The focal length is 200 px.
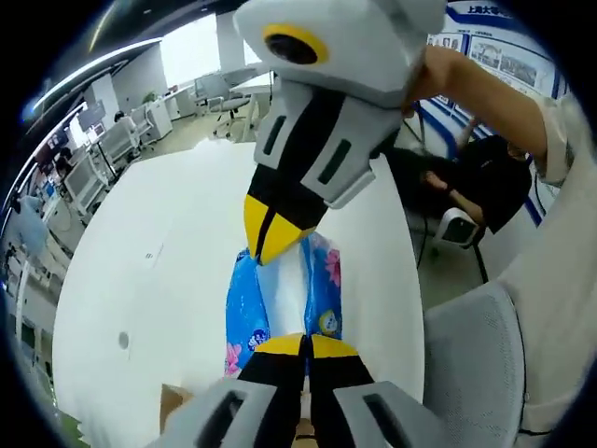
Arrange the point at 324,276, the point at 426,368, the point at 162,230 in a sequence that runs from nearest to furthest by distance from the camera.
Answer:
the point at 324,276 < the point at 426,368 < the point at 162,230

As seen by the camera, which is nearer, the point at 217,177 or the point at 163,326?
the point at 163,326

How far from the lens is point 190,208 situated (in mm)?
441

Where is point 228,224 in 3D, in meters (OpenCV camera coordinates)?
(-0.175, -0.042, 0.408)

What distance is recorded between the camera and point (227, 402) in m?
0.045

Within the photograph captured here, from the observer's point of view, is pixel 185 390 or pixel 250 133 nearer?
pixel 185 390

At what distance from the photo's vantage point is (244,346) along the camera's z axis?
0.115 meters

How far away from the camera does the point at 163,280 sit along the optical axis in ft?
1.082

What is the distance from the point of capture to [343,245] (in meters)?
0.379

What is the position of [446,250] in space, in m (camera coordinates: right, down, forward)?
(1.104, 0.058, 1.281)

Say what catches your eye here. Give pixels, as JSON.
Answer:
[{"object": "grey chair", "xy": [471, 359]}]

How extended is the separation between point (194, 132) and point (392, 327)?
357.8 centimetres

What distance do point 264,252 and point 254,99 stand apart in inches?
84.29

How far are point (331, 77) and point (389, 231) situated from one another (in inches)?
14.75

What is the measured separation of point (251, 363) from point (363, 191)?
18.39 inches

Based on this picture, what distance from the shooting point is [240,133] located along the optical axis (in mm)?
2251

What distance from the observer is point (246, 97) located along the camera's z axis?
197.1cm

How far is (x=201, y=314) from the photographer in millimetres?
298
